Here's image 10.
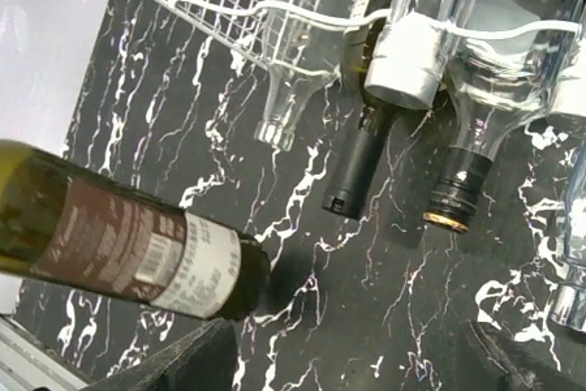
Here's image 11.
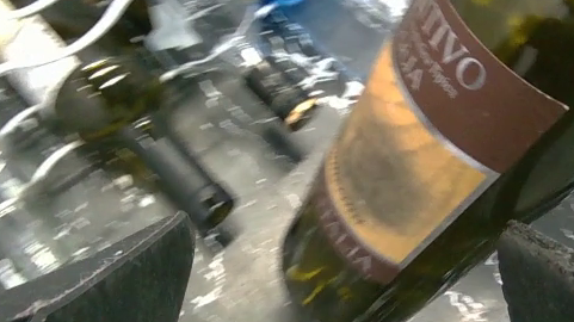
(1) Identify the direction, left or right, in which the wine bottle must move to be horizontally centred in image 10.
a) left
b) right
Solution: b) right
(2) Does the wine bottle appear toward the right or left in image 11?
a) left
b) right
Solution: b) right
